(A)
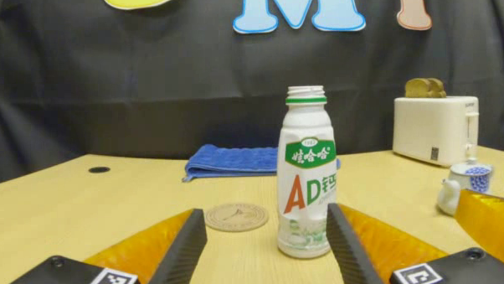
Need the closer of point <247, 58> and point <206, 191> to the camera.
Point <206, 191>.
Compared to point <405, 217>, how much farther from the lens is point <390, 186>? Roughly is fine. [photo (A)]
13 cm.
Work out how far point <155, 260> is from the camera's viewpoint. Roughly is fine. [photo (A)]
10 cm.
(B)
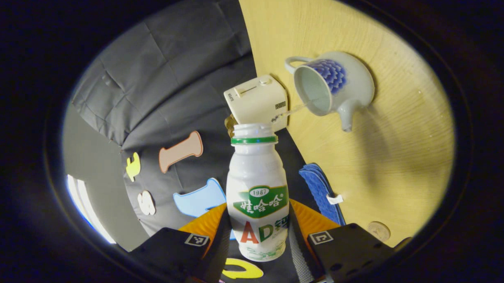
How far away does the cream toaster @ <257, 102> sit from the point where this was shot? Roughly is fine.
33 cm.
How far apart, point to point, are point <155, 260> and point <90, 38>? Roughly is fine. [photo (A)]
79 cm.
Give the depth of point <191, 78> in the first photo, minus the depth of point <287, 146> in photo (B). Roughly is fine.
12 cm.
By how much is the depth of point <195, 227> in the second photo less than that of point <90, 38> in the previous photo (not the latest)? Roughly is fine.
56 cm.
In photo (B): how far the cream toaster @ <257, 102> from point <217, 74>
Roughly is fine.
51 cm.
